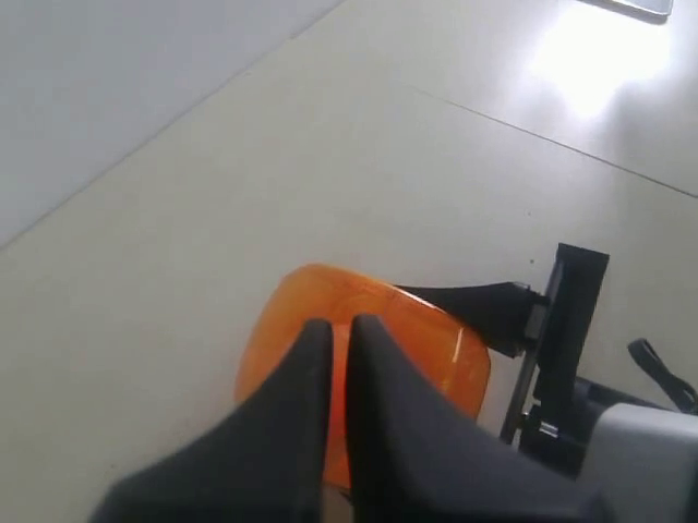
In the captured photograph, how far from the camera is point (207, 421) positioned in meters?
0.331

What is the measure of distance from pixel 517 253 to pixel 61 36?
0.366m

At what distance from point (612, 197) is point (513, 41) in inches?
10.17

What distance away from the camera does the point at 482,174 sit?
485 millimetres

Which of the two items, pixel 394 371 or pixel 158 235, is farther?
pixel 158 235

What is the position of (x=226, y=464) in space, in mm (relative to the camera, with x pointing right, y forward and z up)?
(-13, 60, -25)

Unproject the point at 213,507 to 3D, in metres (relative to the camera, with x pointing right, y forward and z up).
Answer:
(-0.012, 0.050, -0.025)

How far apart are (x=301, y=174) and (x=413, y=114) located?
142mm

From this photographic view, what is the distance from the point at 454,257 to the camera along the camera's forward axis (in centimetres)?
42.1

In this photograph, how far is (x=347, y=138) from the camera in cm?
50.6

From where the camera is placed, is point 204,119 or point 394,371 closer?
point 394,371

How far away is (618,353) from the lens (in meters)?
0.374

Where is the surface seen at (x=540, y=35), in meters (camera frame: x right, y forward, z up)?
(0.233, 0.653, 0.244)

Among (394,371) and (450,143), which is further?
(450,143)

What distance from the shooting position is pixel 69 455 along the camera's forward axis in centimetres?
31.8

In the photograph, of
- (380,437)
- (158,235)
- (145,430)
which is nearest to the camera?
(380,437)

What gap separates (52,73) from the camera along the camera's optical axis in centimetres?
37.8

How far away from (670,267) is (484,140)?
0.631ft

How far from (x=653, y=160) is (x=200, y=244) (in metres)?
0.423

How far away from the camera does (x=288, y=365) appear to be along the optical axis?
9.2 cm

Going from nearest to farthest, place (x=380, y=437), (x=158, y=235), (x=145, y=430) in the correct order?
(x=380, y=437) < (x=145, y=430) < (x=158, y=235)

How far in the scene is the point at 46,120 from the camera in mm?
392

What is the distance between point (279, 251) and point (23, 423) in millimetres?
198
